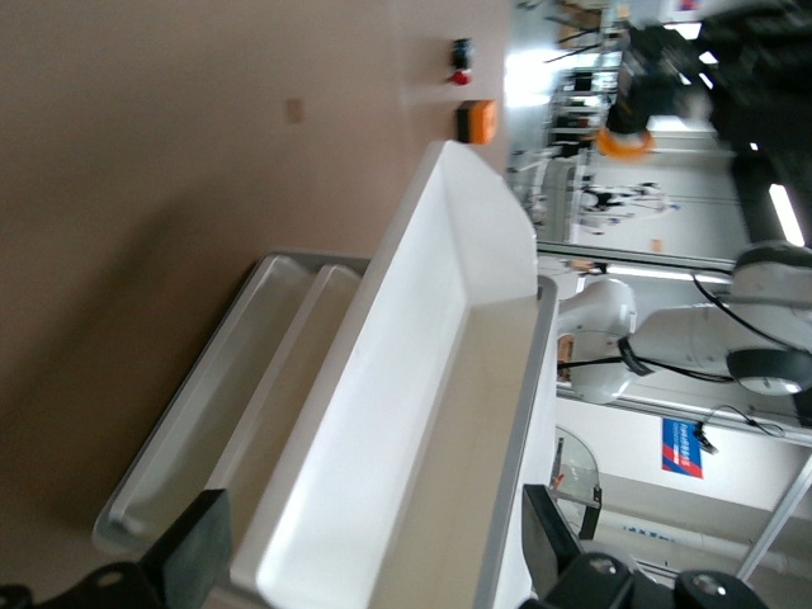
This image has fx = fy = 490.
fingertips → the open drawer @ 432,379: 20.0 cm.
